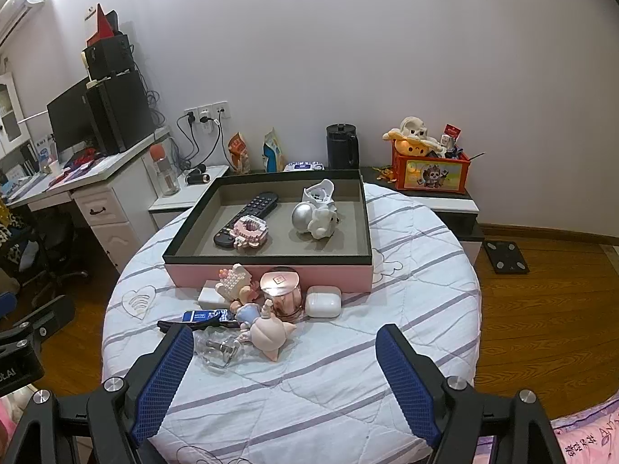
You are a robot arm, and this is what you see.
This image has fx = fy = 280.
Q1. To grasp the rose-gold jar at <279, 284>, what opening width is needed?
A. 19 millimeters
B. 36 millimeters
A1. B.

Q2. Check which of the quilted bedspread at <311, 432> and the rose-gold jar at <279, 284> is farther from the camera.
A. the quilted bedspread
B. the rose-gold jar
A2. B.

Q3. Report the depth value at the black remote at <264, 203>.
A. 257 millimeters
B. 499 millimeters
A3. B.

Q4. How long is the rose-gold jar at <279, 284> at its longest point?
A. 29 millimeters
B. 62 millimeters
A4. B.

